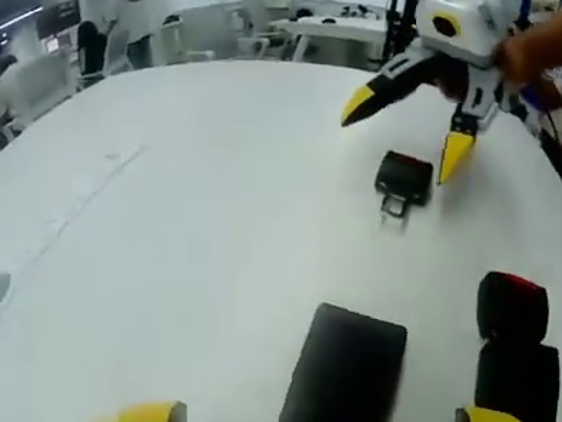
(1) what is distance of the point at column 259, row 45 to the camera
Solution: 246.8 centimetres
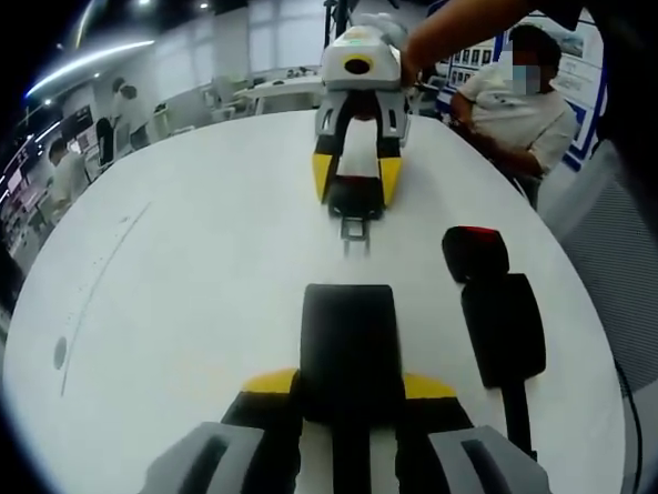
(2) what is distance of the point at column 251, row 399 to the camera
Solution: 7.4 centimetres
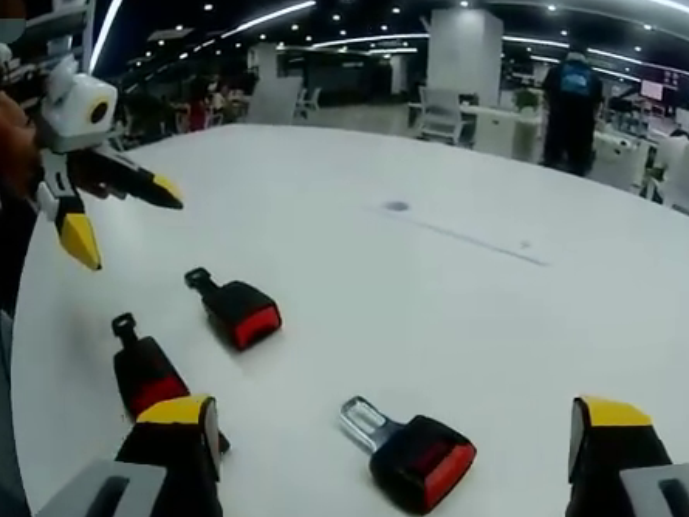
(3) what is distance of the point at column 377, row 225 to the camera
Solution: 48.9 centimetres
